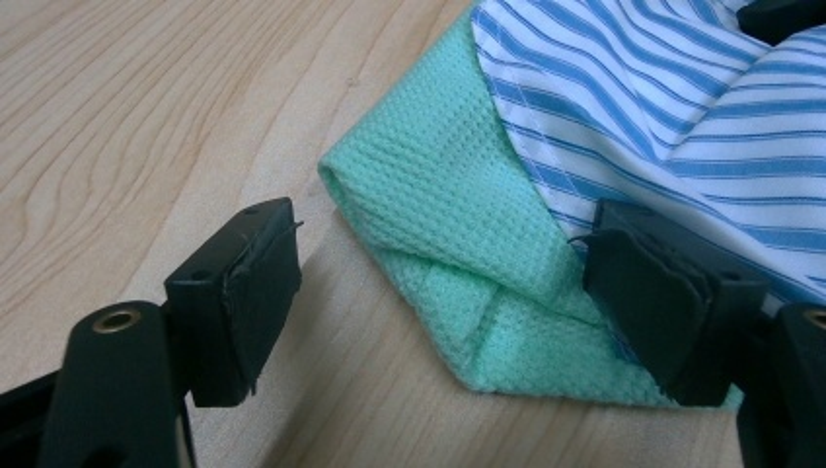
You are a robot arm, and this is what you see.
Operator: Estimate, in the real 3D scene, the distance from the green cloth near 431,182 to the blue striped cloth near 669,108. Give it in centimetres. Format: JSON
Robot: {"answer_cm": 7.4}
